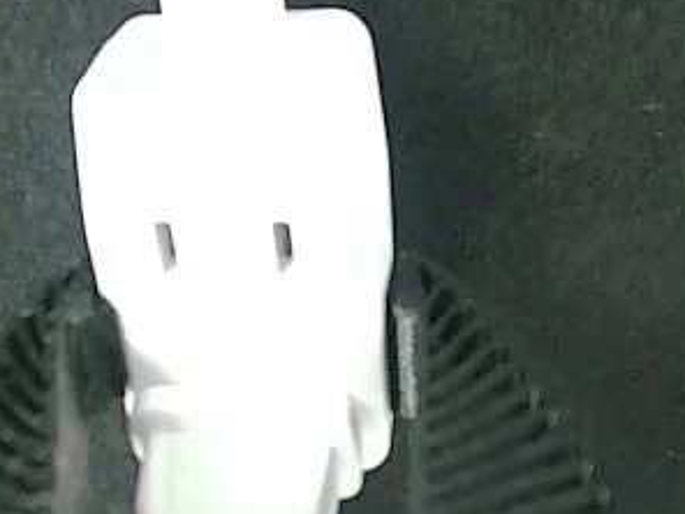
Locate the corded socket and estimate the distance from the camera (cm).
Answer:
(227, 170), 10.9 cm

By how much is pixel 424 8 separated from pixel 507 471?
63mm

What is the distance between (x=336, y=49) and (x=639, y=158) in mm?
58

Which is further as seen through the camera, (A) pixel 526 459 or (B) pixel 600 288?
(B) pixel 600 288

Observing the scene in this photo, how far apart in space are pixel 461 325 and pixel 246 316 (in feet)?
0.079

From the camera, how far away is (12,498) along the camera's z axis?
0.094 m

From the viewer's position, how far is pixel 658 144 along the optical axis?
0.479 ft

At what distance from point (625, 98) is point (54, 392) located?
0.085 metres

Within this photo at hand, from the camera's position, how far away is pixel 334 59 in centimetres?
10.7

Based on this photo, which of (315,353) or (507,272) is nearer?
(315,353)

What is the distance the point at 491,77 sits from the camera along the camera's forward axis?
0.457 ft

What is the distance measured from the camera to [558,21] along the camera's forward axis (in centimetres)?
13.8

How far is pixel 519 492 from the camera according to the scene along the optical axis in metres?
0.097

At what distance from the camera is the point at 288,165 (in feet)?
0.359

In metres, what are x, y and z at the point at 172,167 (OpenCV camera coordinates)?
(-0.018, -0.009, 0.109)

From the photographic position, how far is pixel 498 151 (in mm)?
143

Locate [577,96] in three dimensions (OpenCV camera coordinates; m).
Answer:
(0.032, -0.022, 0.142)

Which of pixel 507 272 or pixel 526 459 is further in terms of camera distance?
pixel 507 272
